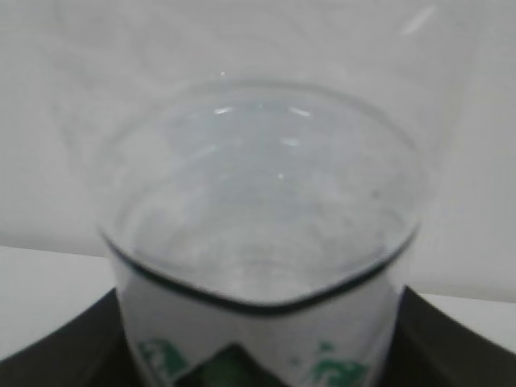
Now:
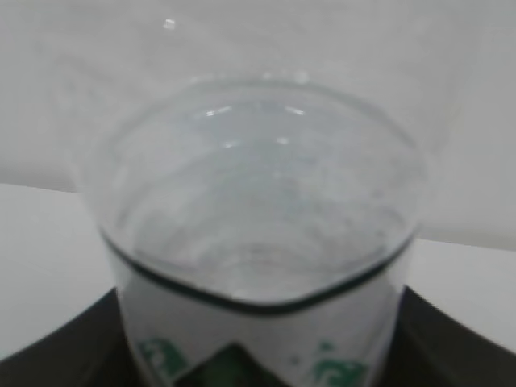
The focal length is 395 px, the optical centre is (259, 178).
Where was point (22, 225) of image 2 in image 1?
[75, 291]
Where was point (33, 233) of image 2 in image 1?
[84, 298]
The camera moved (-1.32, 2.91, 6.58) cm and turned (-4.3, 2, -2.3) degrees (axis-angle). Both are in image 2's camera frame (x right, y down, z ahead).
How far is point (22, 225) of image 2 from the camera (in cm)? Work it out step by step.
In image 1: (75, 291)
Lens distortion: small
Without the rotation = (75, 291) rotated by (4.3, -2, 2.3) degrees = (58, 254)
Shift in x = 58 - 22 = 36 px
Pixels from centre = 58 - 259 = -201 px
Depth = (focal length × move right - pixels from centre × move ahead) / shift = (395 × (-1.32) - (-201) × 6.58) / 36 = (-521.4 - (-1322.58)) / 36 = 801.18 / 36 = 22.3 cm
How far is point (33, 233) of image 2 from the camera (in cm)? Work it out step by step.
In image 1: (84, 298)
Lens distortion: small
Without the rotation = (84, 298) rotated by (4.3, -2, 2.3) degrees = (67, 261)
Shift in x = 67 - 33 = 34 px
Pixels from centre = 67 - 259 = -192 px
Depth = (focal length × move right - pixels from centre × move ahead) / shift = (395 × (-1.32) - (-192) × 6.58) / 34 = (-521.4 - (-1263.36)) / 34 = 741.96 / 34 = 21.8 cm
